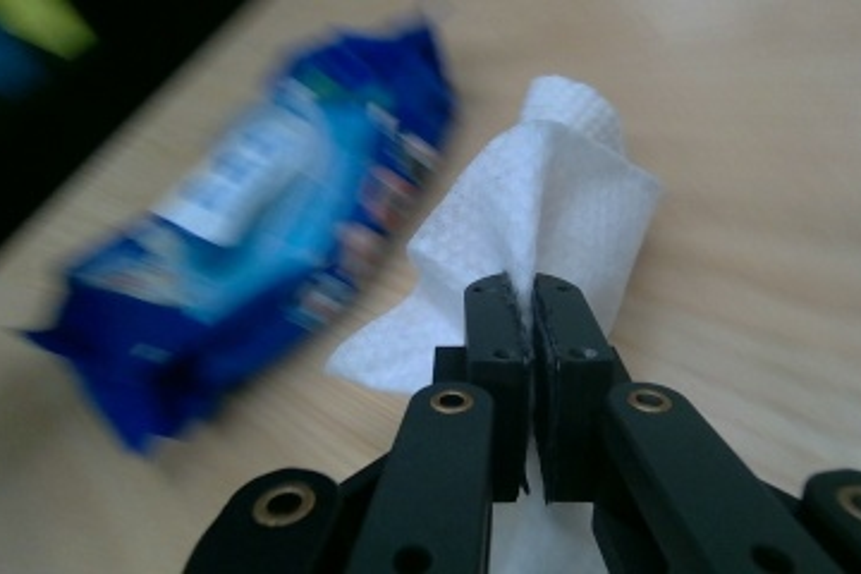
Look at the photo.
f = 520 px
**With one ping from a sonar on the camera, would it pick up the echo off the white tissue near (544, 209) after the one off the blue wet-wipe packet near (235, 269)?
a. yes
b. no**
b

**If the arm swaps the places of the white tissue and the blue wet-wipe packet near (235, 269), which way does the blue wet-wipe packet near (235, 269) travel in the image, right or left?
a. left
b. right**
b

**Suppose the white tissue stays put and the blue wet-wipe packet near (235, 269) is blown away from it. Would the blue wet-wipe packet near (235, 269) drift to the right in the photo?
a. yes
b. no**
b

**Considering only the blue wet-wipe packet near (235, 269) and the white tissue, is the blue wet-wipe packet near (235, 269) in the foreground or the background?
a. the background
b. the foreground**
a

